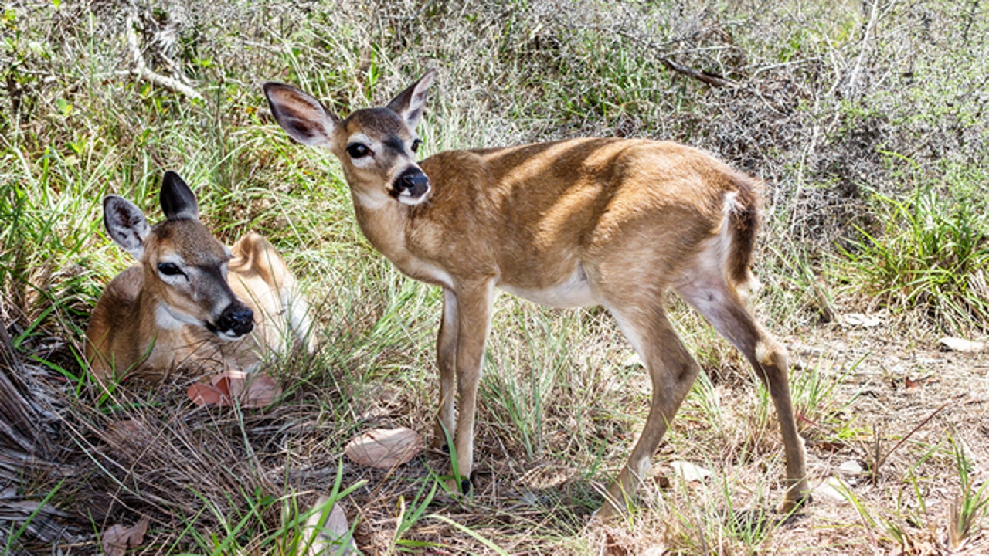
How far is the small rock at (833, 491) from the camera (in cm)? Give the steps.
Edge pixels: (814, 487), (849, 487)
Physical span ≈ 13.9 cm
Span in the image = 849 - 814 = 35 px
Focal length ≈ 940 px
Depth = focal length * physical span / span in the image = 940 * 13.9 / 35 = 373.3 cm
